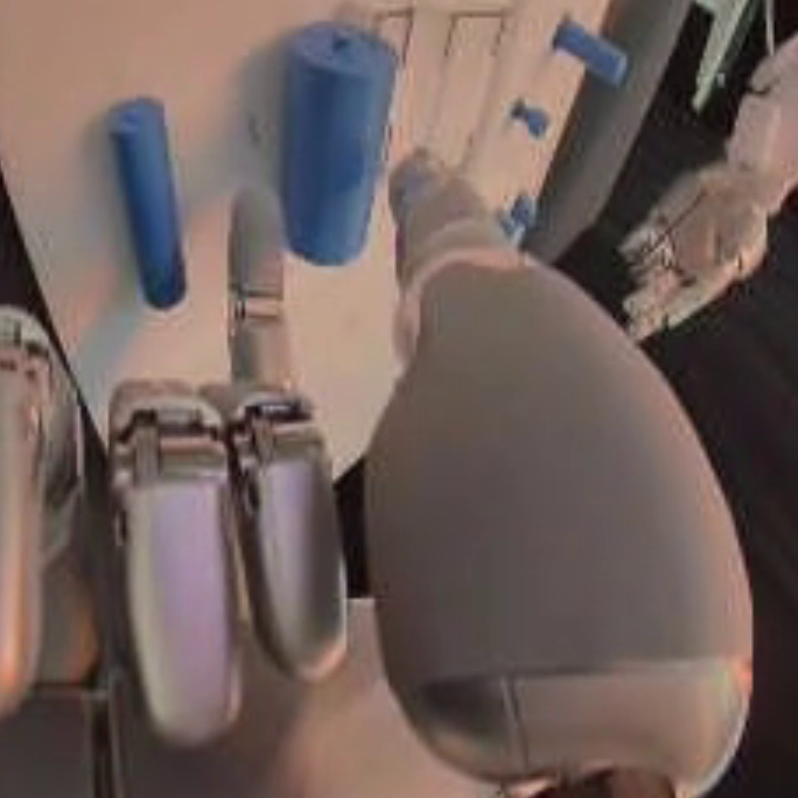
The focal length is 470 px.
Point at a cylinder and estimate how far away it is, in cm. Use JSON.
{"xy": [341, 82], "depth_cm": 12.2}
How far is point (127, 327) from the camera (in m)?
0.147
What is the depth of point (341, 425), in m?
0.334
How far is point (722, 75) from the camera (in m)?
1.295
